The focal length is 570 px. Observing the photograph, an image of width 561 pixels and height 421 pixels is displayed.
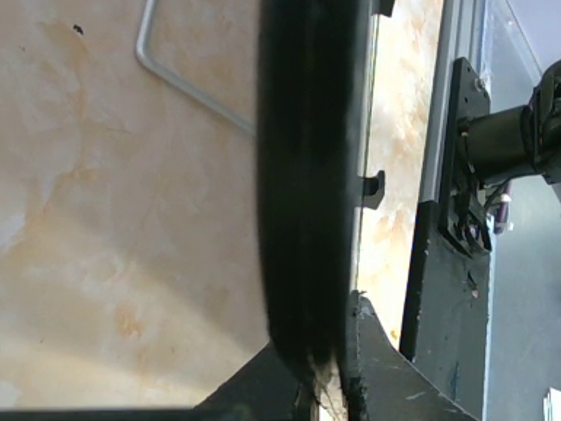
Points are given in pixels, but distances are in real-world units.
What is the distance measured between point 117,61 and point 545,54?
0.717 meters

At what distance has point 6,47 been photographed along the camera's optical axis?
0.217 metres

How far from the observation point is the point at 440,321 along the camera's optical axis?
1.418 ft

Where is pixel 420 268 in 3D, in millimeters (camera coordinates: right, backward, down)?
(107, -426, 45)

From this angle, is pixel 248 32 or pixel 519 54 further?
pixel 519 54

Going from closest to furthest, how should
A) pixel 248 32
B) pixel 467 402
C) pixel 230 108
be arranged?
pixel 230 108, pixel 248 32, pixel 467 402

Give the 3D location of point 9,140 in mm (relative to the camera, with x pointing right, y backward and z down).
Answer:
(-96, -211, -25)

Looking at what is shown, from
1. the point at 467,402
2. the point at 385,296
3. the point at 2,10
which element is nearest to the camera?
the point at 2,10

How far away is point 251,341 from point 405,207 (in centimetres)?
19.6

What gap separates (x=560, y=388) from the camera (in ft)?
2.096

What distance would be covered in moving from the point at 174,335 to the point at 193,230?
49 millimetres

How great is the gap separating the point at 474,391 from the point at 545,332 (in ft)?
0.738

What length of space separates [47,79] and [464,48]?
1.501 feet

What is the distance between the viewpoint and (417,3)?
51.2 cm

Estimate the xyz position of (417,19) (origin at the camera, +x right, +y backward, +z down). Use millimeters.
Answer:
(123, -507, -170)

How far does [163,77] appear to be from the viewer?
0.887ft

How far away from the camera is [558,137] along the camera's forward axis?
0.428m

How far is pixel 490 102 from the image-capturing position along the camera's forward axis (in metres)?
0.583

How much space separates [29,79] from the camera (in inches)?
8.71

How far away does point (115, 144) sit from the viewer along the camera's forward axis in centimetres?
24.4

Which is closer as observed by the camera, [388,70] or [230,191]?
[230,191]

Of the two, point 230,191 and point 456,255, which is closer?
point 230,191

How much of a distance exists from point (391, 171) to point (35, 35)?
0.266 metres
